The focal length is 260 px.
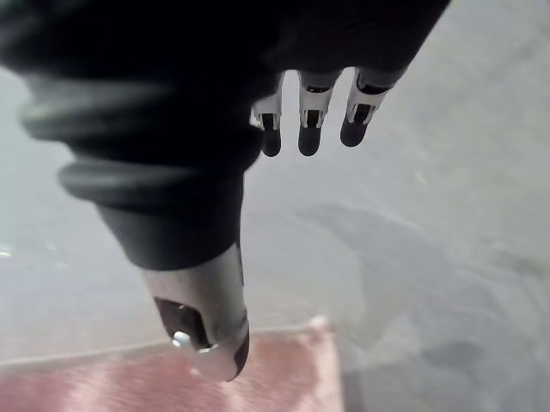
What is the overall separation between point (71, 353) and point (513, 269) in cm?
36.9

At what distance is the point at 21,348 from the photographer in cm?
14.5

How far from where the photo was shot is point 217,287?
73mm

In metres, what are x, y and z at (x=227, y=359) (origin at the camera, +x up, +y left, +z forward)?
(-0.052, 0.015, 0.093)

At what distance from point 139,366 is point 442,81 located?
1.327 feet

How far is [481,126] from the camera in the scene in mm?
296

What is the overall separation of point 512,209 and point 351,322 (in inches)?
8.91

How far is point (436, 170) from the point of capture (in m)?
0.259

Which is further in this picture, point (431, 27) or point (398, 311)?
point (398, 311)

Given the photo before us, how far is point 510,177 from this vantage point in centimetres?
28.3

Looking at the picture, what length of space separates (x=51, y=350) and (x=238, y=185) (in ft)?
0.559

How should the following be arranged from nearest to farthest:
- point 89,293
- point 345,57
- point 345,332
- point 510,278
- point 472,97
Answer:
point 345,57 → point 89,293 → point 345,332 → point 510,278 → point 472,97

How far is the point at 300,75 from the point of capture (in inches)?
4.65

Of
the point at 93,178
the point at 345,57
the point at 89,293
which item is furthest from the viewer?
the point at 89,293

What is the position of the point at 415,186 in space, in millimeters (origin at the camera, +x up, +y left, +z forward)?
(28, -139, 246)

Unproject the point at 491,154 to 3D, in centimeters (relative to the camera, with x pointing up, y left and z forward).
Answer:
(6.9, -24.7, 28.6)

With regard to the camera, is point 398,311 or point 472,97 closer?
point 398,311

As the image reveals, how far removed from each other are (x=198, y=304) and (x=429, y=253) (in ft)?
0.742

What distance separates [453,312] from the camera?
219 mm

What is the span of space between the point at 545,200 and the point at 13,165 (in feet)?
1.649

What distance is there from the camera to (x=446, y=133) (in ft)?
0.911

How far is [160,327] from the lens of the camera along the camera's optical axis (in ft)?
0.541
